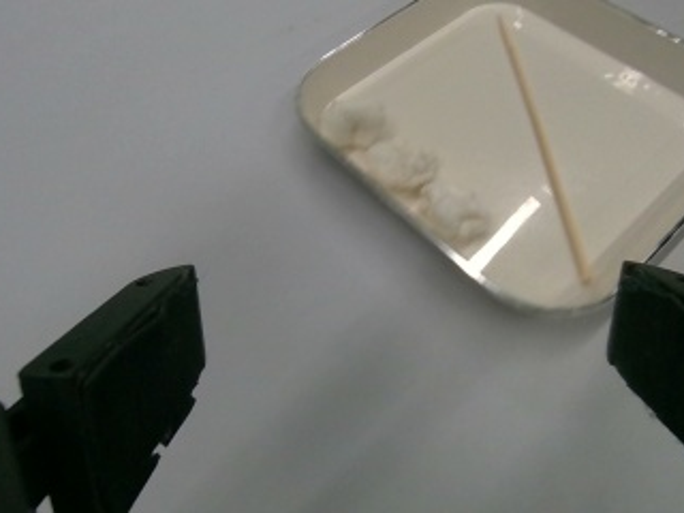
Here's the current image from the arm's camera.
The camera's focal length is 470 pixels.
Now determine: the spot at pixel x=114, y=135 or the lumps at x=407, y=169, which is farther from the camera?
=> the spot at pixel x=114, y=135
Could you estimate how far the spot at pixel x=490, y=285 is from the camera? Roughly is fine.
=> roughly 154 millimetres
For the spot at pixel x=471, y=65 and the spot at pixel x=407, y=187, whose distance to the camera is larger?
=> the spot at pixel x=471, y=65
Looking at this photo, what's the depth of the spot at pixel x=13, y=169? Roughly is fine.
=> roughly 210 millimetres
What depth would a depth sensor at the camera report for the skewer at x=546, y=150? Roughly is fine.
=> roughly 194 millimetres
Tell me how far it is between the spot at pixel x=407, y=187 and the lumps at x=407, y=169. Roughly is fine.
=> roughly 7 millimetres
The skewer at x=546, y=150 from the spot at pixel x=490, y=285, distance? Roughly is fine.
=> roughly 77 millimetres
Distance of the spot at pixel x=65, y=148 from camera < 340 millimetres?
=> yes
